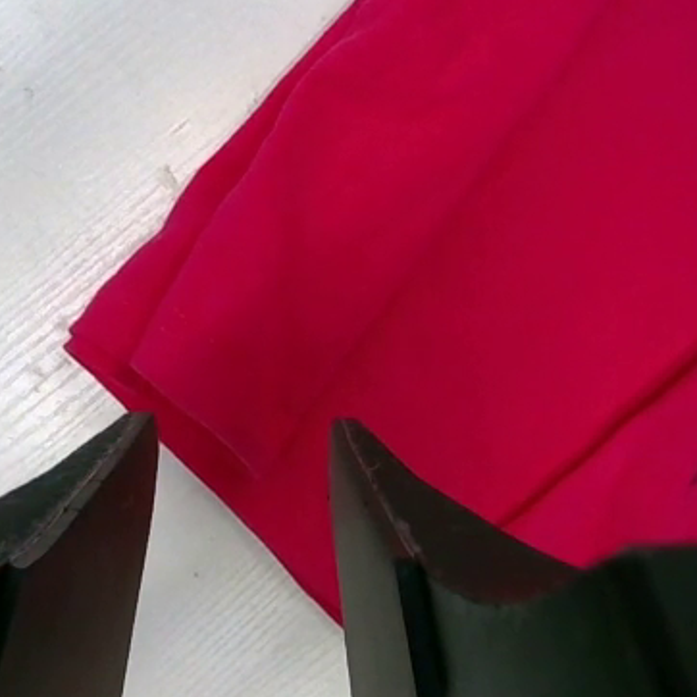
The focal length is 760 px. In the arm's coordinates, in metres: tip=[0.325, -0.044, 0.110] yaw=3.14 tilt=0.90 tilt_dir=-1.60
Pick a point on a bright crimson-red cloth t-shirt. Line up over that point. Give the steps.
Bright crimson-red cloth t-shirt: pixel (553, 224)
Going straight down, the gripper lands at: (242, 410)
Offset right in the picture ≈ 0.099 m
Offset up in the picture ≈ 0.057 m
Picture right, in the arm's axes = (cos(yaw), sin(yaw)) = (cos(3.14), sin(3.14)) = (-1.000, 0.002)
Picture up, in the arm's axes = (-sin(yaw), cos(yaw)) = (-0.002, -1.000)
Move = offset right × picture right + offset up × picture up = 0.099 × (-1.000, 0.002) + 0.057 × (-0.002, -1.000) = (-0.099, -0.057) m
Goal = tip + move = (0.325, -0.044) + (-0.099, -0.057) = (0.226, -0.101) m
Length of the move = √((-0.099)² + (-0.057)²) = 0.114 m
Lined up already (within 0.02 m)? 0.114 ≥ 0.02, so no
